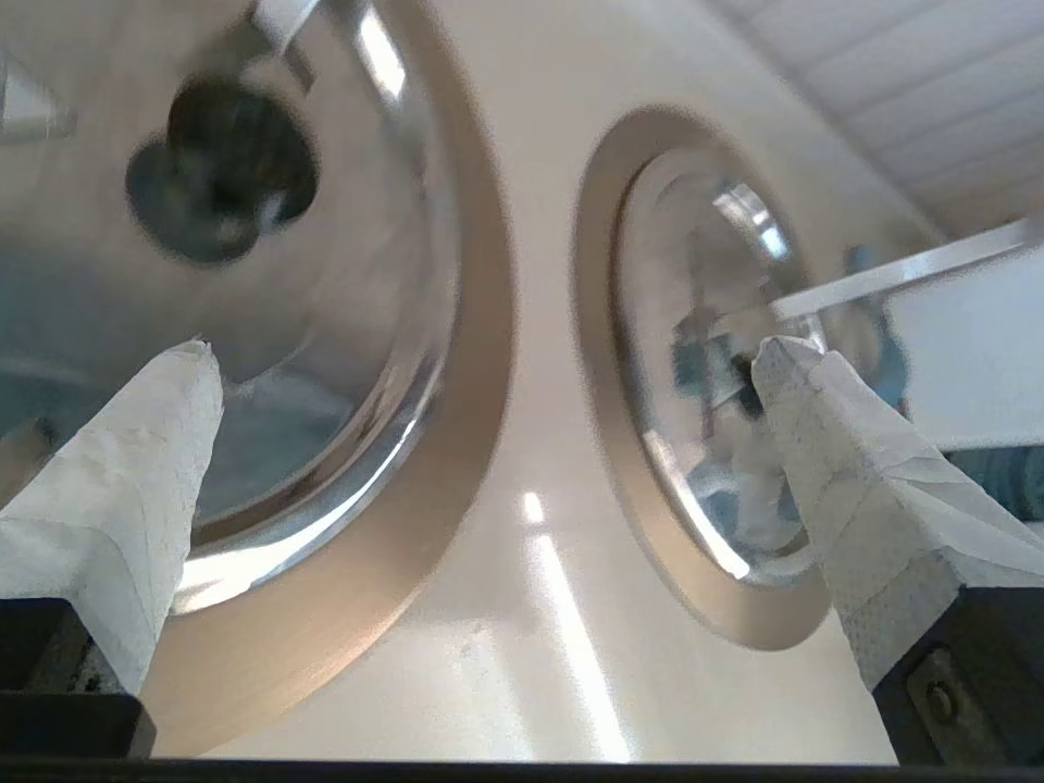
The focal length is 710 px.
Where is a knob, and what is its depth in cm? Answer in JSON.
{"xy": [222, 175], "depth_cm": 21.5}
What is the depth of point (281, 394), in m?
0.217
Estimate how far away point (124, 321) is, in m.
0.189
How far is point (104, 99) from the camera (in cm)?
19.7
